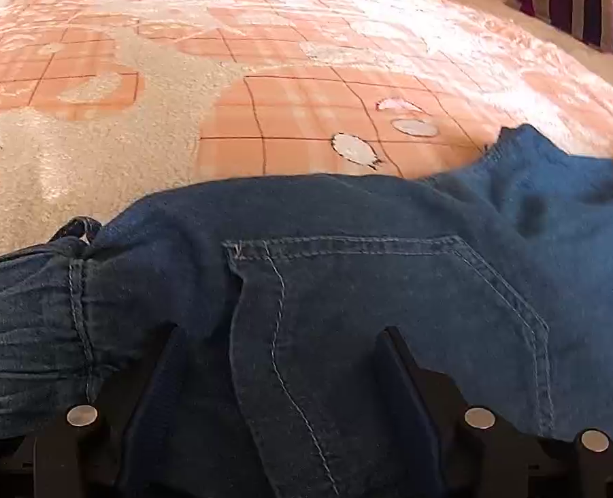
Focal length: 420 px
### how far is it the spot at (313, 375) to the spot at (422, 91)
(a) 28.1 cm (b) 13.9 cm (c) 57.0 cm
a

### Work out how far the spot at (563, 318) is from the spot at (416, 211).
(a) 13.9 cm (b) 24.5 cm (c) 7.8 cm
c

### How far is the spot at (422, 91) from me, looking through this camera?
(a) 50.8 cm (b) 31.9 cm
b

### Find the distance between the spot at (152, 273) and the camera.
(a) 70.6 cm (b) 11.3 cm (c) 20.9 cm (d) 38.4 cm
b

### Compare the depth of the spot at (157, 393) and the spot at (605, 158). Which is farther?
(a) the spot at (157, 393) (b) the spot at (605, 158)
b

